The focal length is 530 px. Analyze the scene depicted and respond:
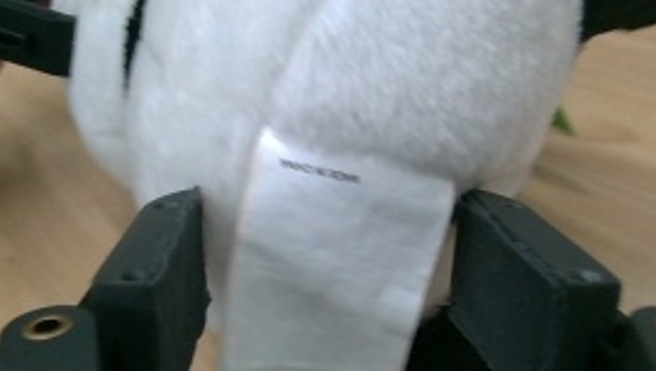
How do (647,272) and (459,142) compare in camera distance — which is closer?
(459,142)

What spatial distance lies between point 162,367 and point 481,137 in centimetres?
7.0

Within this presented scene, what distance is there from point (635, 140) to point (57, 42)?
0.718 ft

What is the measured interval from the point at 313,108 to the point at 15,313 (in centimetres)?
22.7

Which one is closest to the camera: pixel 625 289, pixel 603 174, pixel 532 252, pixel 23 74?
pixel 532 252

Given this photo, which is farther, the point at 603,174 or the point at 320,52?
the point at 603,174

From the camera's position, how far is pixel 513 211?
9.0 centimetres

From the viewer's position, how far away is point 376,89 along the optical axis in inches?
3.89

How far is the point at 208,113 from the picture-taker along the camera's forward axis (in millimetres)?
114

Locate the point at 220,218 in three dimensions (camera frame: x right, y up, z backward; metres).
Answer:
(-0.020, -0.006, -0.098)

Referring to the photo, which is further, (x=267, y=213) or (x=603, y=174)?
(x=603, y=174)

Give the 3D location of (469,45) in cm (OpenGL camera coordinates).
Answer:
(2.5, 2.5, -9.7)

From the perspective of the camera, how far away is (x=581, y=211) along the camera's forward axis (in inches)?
7.86

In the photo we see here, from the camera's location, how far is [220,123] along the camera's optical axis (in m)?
0.112

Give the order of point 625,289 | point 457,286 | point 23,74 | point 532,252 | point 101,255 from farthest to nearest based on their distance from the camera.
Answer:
point 23,74
point 101,255
point 625,289
point 457,286
point 532,252

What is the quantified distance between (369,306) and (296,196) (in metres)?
0.026

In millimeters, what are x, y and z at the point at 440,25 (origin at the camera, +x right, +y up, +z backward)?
(20, 28, -96)

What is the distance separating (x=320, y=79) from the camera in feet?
0.328

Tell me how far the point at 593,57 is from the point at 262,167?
0.196m

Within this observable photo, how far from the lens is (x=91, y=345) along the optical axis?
0.061 meters

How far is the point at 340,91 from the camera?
10.0 centimetres

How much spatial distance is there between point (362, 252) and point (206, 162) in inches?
1.39

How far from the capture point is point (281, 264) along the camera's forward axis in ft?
0.343
